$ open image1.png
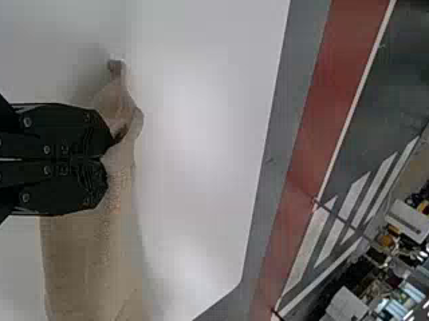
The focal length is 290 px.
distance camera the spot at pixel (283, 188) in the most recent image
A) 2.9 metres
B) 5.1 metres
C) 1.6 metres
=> A) 2.9 metres
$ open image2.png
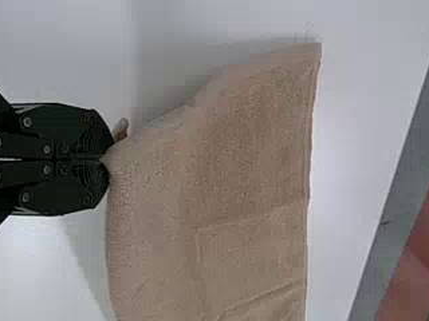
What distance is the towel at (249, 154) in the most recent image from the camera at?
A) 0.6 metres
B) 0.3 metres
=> B) 0.3 metres
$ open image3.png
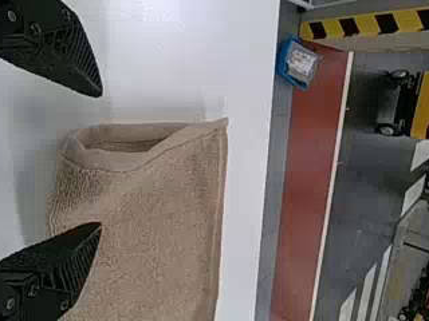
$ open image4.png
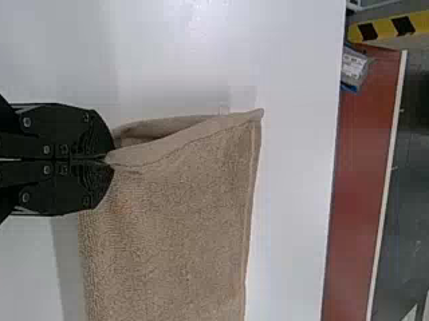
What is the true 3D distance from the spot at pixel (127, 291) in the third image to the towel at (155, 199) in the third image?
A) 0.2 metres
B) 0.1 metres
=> B) 0.1 metres
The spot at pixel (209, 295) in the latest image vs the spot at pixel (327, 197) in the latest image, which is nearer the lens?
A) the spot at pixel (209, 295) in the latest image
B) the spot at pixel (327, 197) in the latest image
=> A) the spot at pixel (209, 295) in the latest image
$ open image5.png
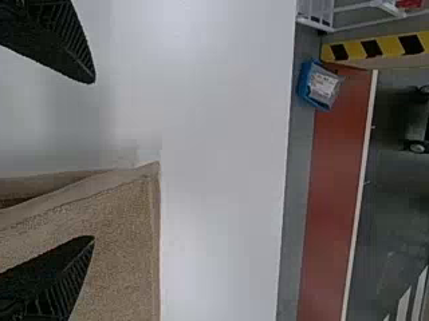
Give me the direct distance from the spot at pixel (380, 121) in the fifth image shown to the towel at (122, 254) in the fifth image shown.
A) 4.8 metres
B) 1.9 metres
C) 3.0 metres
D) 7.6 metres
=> C) 3.0 metres
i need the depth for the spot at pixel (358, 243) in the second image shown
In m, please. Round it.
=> 0.5 metres
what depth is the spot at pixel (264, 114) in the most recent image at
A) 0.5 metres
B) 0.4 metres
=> B) 0.4 metres
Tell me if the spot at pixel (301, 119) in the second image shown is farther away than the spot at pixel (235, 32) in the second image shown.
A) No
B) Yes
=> B) Yes
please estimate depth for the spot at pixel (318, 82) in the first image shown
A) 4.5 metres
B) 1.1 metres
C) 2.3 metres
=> C) 2.3 metres
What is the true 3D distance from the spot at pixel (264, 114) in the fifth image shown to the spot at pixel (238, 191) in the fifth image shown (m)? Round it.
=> 0.1 metres
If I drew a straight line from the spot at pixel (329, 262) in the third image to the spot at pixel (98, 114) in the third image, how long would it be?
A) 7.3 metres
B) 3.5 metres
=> B) 3.5 metres
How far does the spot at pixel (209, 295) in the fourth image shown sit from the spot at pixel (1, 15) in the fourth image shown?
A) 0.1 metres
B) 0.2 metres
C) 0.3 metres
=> C) 0.3 metres
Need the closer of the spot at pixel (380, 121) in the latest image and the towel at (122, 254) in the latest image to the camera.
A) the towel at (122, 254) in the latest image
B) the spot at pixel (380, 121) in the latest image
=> A) the towel at (122, 254) in the latest image
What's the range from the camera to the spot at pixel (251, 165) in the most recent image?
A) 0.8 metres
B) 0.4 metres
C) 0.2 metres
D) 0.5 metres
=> B) 0.4 metres
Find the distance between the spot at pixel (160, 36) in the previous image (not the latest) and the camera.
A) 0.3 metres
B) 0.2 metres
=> B) 0.2 metres
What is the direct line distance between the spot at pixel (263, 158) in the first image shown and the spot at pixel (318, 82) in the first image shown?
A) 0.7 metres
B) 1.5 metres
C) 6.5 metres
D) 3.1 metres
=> A) 0.7 metres
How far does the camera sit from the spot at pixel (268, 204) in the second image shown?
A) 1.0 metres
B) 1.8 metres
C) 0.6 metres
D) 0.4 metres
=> D) 0.4 metres
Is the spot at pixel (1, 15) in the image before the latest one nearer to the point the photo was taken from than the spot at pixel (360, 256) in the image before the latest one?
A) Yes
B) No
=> A) Yes
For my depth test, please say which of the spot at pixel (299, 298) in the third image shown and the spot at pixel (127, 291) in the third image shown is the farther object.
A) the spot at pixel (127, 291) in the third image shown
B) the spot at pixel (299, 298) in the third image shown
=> B) the spot at pixel (299, 298) in the third image shown
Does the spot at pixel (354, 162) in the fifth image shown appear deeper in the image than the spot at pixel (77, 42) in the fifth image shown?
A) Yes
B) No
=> A) Yes
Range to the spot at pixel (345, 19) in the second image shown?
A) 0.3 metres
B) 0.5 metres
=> A) 0.3 metres
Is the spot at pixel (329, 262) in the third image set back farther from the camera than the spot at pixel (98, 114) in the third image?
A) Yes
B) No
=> A) Yes
